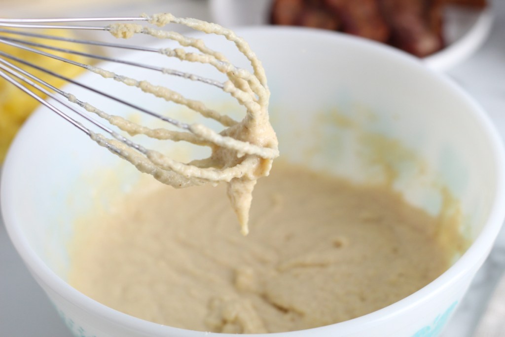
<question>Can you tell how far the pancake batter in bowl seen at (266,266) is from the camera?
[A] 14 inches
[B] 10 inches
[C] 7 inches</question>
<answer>A</answer>
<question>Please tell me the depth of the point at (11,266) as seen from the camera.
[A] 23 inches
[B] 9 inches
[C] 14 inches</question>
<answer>C</answer>
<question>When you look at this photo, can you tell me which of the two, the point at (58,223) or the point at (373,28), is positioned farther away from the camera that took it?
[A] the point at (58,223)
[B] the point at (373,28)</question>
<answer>B</answer>
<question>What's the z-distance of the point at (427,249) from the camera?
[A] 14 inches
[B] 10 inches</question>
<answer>A</answer>
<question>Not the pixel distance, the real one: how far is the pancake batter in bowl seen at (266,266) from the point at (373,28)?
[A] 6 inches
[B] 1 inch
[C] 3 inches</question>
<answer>A</answer>
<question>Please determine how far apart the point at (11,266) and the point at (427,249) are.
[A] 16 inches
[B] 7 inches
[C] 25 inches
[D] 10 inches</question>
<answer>B</answer>
